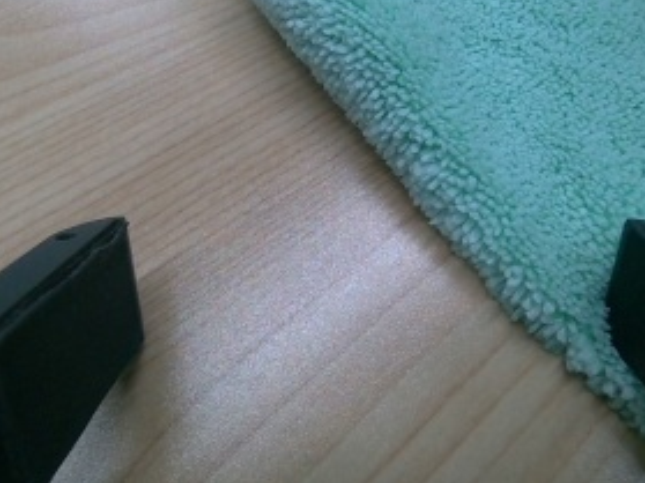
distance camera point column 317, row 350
3.8 in
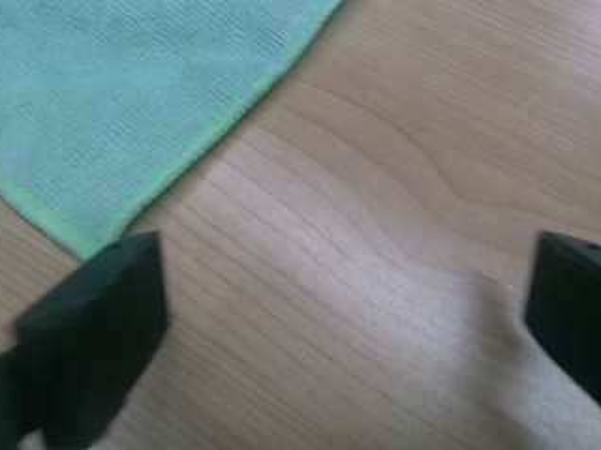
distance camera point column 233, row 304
4.5 in
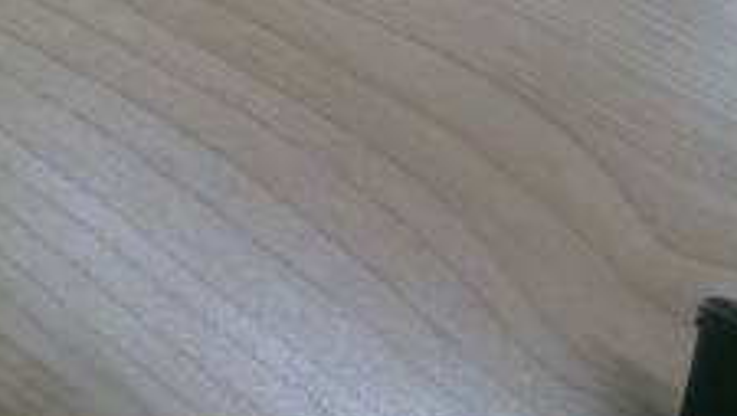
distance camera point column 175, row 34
5.2 in
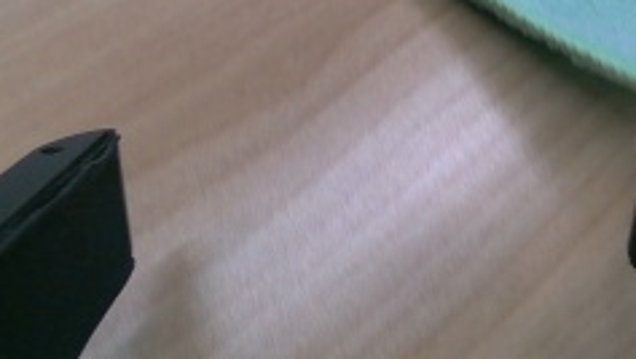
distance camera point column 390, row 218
4.8 in
